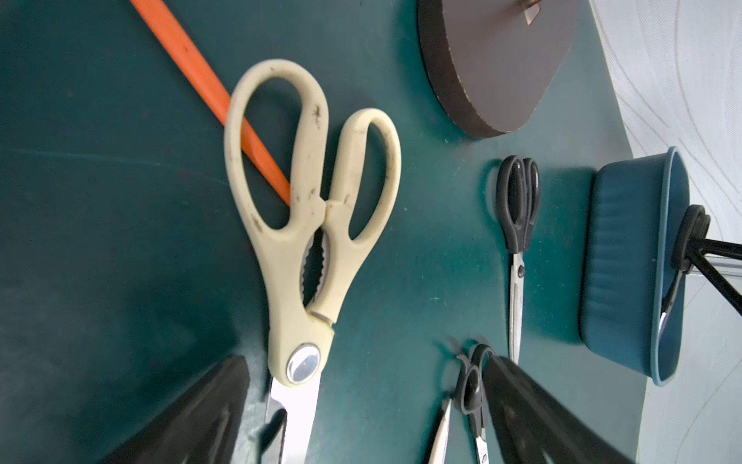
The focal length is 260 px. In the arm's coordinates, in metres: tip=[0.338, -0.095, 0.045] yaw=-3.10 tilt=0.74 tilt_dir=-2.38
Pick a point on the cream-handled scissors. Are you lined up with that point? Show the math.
Cream-handled scissors: pixel (300, 335)
Spot straight below the gripper: (336, 346)
Error right in the image: about -0.017 m
Error up in the image: about 0.009 m
Image right, in the arm's axes = (cos(yaw), sin(yaw)) = (cos(-3.10), sin(-3.10)) = (-0.999, -0.042)
Image up, in the arm's axes = (-sin(yaw), cos(yaw)) = (0.042, -0.999)
Move = error right * image right + error up * image up = -0.017 * (-0.999, -0.042) + 0.009 * (0.042, -0.999) = (0.017, -0.008) m
Goal = tip + move = (0.338, -0.095) + (0.017, -0.008) = (0.355, -0.103) m
Length of the move = sqrt(0.017^2 + (-0.008)^2) = 0.019 m
Lined up (within 0.02 m)? 0.019 < 0.02, so yes
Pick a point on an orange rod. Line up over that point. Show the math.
Orange rod: pixel (269, 166)
Spot straight below the gripper: (336, 346)
Error right in the image: about -0.026 m
Error up in the image: about 0.072 m
Image right, in the arm's axes = (cos(yaw), sin(yaw)) = (cos(-3.10), sin(-3.10)) = (-0.999, -0.042)
Image up, in the arm's axes = (-sin(yaw), cos(yaw)) = (0.042, -0.999)
Move = error right * image right + error up * image up = -0.026 * (-0.999, -0.042) + 0.072 * (0.042, -0.999) = (0.029, -0.071) m
Goal = tip + move = (0.338, -0.095) + (0.029, -0.071) = (0.367, -0.166) m
Length of the move = sqrt(0.029^2 + (-0.071)^2) = 0.077 m
Lined up already (within 0.02 m)? 0.077 >= 0.02, so no
